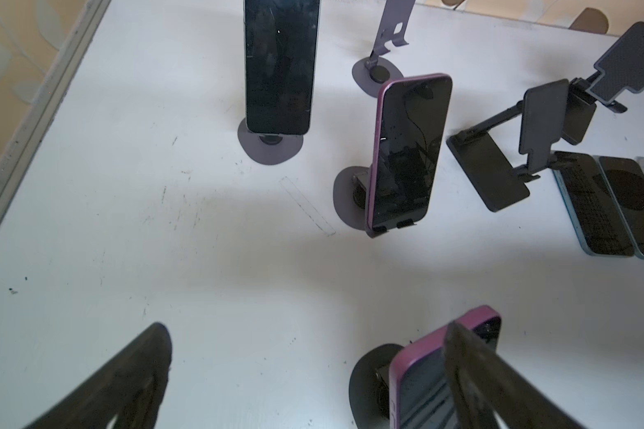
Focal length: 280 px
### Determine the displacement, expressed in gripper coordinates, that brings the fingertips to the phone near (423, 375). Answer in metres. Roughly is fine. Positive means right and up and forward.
+0.06, -0.06, +0.02

